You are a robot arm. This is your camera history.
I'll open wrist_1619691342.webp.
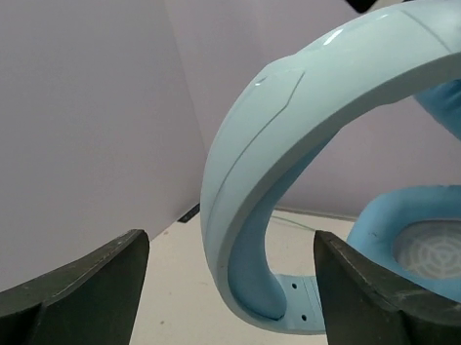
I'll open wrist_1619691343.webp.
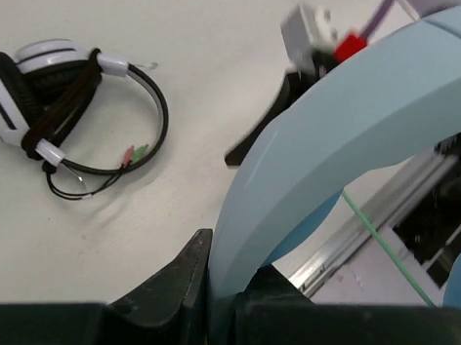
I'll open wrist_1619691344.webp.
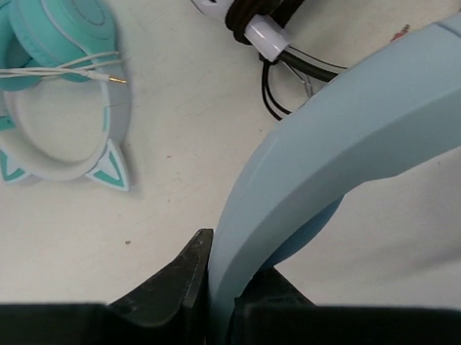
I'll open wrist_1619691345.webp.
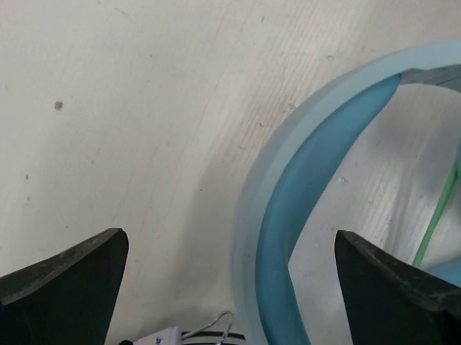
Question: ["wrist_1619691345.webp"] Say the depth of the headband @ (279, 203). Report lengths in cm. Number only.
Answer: 14

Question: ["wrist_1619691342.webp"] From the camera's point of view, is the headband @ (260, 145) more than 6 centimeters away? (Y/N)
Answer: Y

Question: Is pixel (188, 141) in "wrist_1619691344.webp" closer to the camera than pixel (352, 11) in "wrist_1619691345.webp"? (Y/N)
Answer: N

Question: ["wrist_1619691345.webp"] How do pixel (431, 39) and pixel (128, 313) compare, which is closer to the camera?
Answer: pixel (431, 39)

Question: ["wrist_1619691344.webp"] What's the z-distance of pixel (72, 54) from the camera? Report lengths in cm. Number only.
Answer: 33

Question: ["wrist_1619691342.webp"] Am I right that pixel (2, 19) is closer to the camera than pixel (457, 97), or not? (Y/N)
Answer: N

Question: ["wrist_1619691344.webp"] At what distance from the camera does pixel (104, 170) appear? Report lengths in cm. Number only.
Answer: 37

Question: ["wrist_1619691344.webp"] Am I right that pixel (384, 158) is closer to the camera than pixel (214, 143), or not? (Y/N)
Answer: Y

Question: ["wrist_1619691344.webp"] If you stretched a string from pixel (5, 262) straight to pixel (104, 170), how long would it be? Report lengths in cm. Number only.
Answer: 23

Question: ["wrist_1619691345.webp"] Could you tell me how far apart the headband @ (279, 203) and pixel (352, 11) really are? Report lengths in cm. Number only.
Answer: 16

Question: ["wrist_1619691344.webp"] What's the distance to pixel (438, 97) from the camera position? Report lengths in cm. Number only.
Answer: 6

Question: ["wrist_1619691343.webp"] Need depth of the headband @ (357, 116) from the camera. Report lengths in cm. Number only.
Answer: 7

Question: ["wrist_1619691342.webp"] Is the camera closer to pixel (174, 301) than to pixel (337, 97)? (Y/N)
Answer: N

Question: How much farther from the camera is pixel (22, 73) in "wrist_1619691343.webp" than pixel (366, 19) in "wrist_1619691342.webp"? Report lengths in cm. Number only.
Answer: 28

